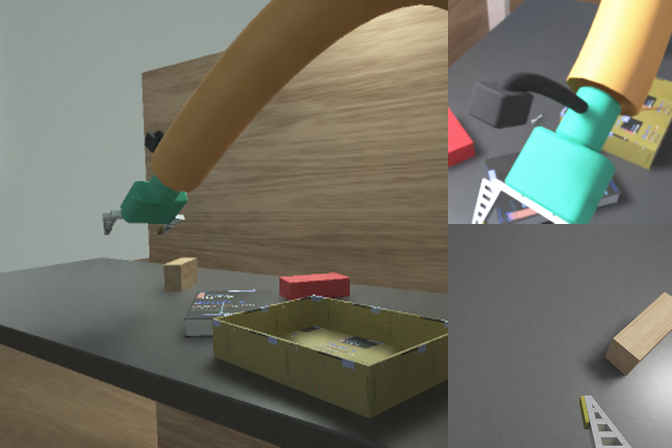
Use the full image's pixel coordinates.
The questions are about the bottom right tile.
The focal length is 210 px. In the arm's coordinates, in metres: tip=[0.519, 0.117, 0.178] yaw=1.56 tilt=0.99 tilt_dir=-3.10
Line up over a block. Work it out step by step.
Block: at (645, 333)
Going straight down, the gripper lands at: (533, 422)
Error right in the image ≈ 0.123 m
Error up in the image ≈ 0.081 m
Image right, in the arm's axes = (cos(yaw), sin(yaw)) = (cos(1.56), sin(1.56)) = (0.011, 1.000)
Image up, in the arm's axes = (-sin(yaw), cos(yaw)) = (-1.000, 0.011)
Move = error right × image right + error up × image up = 0.123 × (0.011, 1.000) + 0.081 × (-1.000, 0.011) = (-0.080, 0.124) m
New position = tip + move = (0.519, 0.117) + (-0.080, 0.124) = (0.439, 0.241) m
Distance to move = √((-0.080)² + 0.124²) = 0.148 m
Already lined up (within 0.02 m)? 0.148 ≥ 0.02, so no
